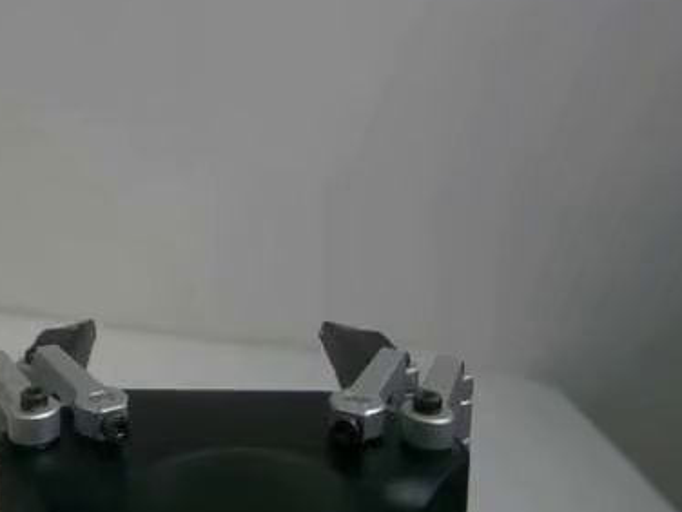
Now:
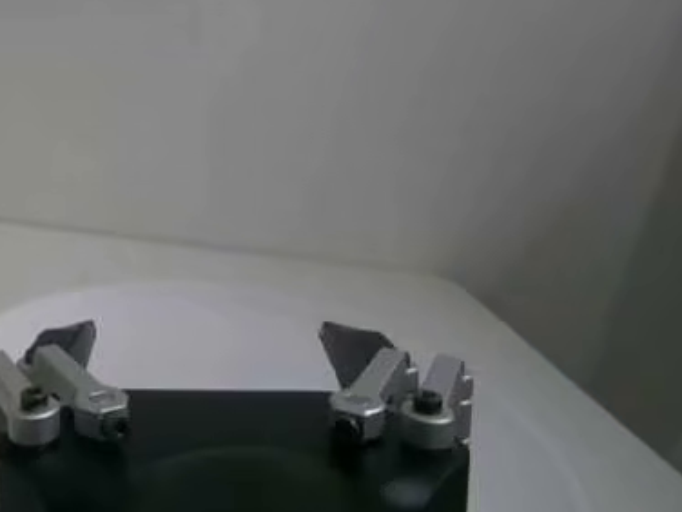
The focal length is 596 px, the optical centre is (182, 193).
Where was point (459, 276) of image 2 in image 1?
[563, 376]
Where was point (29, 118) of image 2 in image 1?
[68, 212]
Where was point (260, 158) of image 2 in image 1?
[314, 247]
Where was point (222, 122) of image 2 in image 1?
[270, 209]
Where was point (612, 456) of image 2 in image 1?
out of view
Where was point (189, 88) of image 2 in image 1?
[232, 174]
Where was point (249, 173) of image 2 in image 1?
[303, 263]
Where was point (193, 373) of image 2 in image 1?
out of view
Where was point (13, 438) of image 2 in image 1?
on the gripper
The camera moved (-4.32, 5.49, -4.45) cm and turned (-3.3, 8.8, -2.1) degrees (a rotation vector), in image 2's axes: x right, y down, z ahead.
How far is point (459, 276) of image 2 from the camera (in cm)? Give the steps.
Match in image 1: (563, 376)
Lens distortion: small
With the camera's turn undone = (563, 376) rotated by (3.3, -8.8, 2.1) degrees = (435, 337)
Shift in y = 337 - 276 = 61 px
Pixels from centre = 337 - 193 = 144 px
Depth = (focal length × move down - pixels from centre × move ahead) / shift = (596 × 5.49 - 144 × (-4.45)) / 61 = (3272.04 - (-640.8)) / 61 = 3912.84 / 61 = 64.1 cm
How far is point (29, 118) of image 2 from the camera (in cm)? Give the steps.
Match in image 1: (68, 212)
Lens distortion: small
With the camera's turn undone = (68, 212) rotated by (3.3, -8.8, 2.1) degrees = (-31, 172)
Shift in x = -31 - 29 = -60 px
Pixels from centre = -31 - 182 = -213 px
Depth = (focal length × move right - pixels from centre × move ahead) / shift = (596 × (-4.32) - (-213) × (-4.45)) / (-60) = (-2574.72 - 947.85) / (-60) = -3522.57 / (-60) = 58.7 cm
